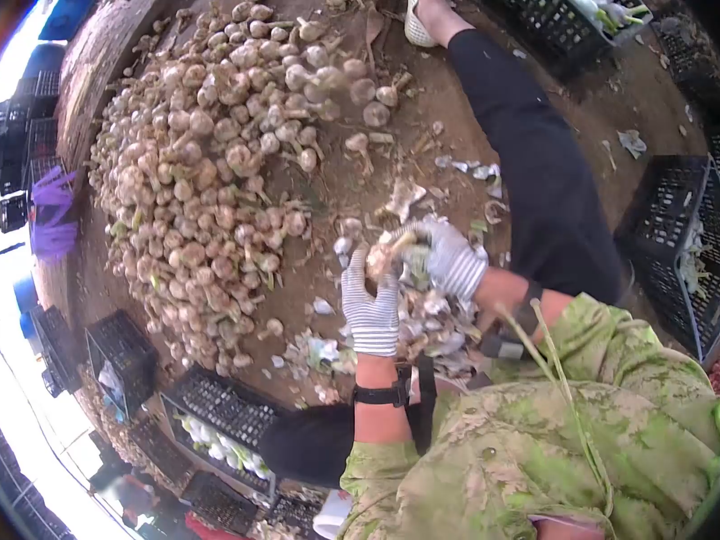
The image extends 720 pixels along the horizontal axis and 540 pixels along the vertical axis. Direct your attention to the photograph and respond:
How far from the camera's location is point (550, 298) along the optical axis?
26.1cm

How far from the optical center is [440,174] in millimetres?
511

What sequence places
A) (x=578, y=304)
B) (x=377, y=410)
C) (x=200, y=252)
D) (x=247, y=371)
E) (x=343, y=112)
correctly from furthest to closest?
(x=247, y=371) > (x=200, y=252) > (x=343, y=112) > (x=377, y=410) > (x=578, y=304)

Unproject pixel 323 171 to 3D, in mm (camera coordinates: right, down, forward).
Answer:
(-78, -212, 566)

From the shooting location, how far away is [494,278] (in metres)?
0.296

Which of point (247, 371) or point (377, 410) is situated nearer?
point (377, 410)

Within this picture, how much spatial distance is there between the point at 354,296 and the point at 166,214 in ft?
1.655

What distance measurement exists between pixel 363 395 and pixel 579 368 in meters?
0.270

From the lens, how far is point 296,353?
0.718 m

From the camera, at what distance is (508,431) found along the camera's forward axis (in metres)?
0.176

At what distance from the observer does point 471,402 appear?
27.1 cm

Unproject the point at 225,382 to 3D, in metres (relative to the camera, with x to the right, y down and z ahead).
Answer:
(-0.455, 0.378, 0.799)

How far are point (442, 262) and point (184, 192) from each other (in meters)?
0.530

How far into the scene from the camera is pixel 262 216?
600 millimetres

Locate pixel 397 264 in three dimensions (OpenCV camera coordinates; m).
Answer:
(0.048, -0.006, 0.345)

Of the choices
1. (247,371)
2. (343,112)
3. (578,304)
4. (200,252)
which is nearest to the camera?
(578,304)

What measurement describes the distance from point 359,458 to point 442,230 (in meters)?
0.311

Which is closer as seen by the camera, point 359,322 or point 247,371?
point 359,322

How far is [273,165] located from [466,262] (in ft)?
1.571

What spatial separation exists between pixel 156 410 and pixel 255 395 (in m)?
0.953

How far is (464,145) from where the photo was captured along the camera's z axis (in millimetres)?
481

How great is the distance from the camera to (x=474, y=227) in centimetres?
52.2
